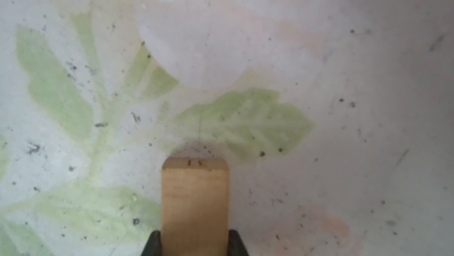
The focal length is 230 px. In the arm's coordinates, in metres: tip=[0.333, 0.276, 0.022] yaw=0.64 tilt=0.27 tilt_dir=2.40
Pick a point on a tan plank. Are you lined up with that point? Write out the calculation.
Tan plank: pixel (194, 197)
Spot straight below the gripper: (191, 244)
Error right in the image: about 0.001 m
Error up in the image: about 0.023 m
Image right, in the arm's axes = (cos(yaw), sin(yaw)) = (cos(0.64), sin(0.64)) = (0.802, 0.597)
Image up, in the arm's axes = (-sin(yaw), cos(yaw)) = (-0.597, 0.802)
Move = error right * image right + error up * image up = 0.001 * (0.802, 0.597) + 0.023 * (-0.597, 0.802) = (-0.013, 0.019) m
Target = tip + move = (0.333, 0.276) + (-0.013, 0.019) = (0.320, 0.295) m
Distance to move = sqrt((-0.013)^2 + 0.019^2) = 0.023 m
Lined up (within 0.02 m)? 0.023 >= 0.02, so no
